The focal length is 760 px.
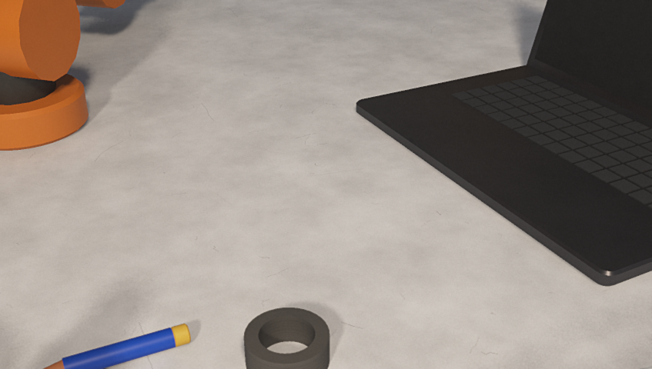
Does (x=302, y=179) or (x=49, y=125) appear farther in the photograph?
(x=49, y=125)

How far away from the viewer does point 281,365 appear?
15.94 inches

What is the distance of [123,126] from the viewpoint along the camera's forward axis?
28.27 inches

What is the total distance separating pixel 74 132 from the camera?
70.5 centimetres

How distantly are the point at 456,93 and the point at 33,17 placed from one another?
397 mm

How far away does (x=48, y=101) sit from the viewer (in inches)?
26.87

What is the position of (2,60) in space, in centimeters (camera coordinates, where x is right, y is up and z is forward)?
(-27.4, 10.5, 64.1)

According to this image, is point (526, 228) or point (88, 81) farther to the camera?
point (88, 81)

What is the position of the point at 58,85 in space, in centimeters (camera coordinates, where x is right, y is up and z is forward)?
(-25.3, 9.4, 71.5)

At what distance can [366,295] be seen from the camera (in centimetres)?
48.8

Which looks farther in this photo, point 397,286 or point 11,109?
point 11,109

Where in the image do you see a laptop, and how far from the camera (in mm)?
(552, 135), 668 mm

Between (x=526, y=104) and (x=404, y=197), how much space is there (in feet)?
0.677

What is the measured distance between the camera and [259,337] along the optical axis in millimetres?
428

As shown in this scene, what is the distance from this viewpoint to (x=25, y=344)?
44.6cm

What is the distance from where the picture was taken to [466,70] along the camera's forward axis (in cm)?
84.9

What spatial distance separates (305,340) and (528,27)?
0.680m

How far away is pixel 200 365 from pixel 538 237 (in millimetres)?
255
